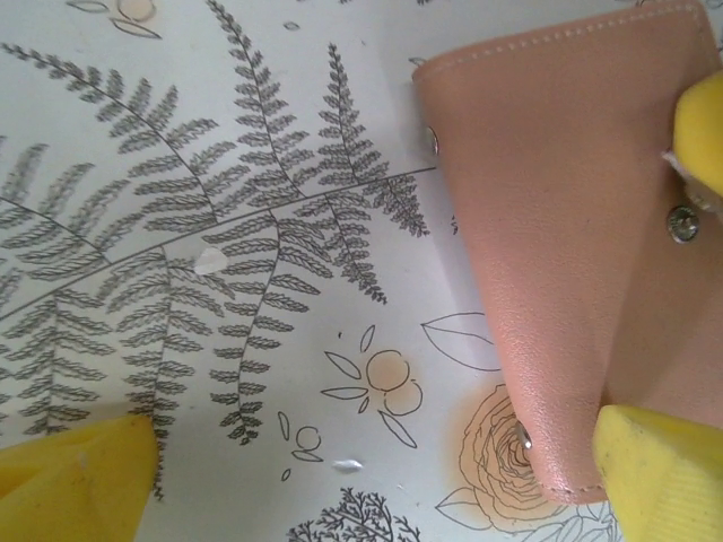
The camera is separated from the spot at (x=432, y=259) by 0.108 m.
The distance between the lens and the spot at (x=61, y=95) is 0.093 m.
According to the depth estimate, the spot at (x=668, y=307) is 0.095 m from the camera.
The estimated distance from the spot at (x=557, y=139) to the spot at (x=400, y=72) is 0.040 m.
